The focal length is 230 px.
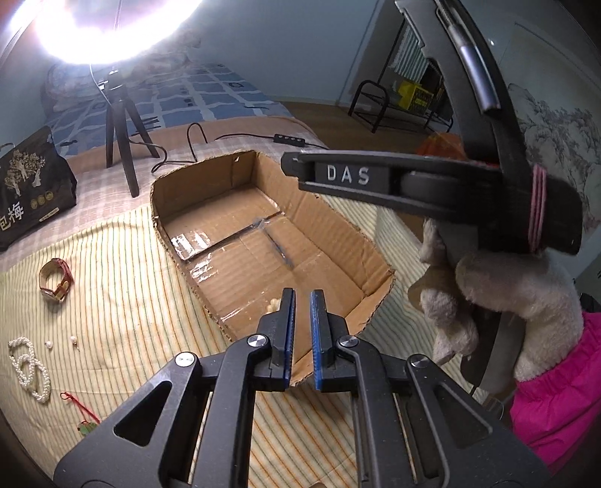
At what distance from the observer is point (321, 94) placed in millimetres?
1785

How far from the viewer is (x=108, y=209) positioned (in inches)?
10.17

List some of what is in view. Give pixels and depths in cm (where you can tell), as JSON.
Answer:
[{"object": "red cord", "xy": [85, 410]}, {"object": "black bag", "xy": [29, 187]}, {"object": "open cardboard box", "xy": [326, 210], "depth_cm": 27.8}, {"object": "pearl necklace", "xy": [29, 364]}, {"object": "red-strapped watch", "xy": [56, 280]}, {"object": "bead bracelet", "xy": [274, 303]}]

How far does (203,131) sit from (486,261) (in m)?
0.537

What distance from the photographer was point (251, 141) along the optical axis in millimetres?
457

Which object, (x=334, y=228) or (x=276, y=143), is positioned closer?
(x=334, y=228)

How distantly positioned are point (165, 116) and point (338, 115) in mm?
1574

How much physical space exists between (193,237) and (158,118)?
48.2 cm

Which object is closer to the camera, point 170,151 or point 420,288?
point 420,288

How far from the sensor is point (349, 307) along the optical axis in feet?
0.854

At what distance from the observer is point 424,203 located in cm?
6.7

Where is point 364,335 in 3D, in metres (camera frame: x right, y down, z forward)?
(0.073, 0.113, 0.244)

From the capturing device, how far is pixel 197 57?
1.043m

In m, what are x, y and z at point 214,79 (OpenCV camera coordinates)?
(-0.400, -0.731, 0.835)

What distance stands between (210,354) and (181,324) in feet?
0.138

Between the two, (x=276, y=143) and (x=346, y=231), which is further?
(x=276, y=143)

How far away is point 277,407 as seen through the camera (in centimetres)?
17.5

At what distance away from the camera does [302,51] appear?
4.491 ft
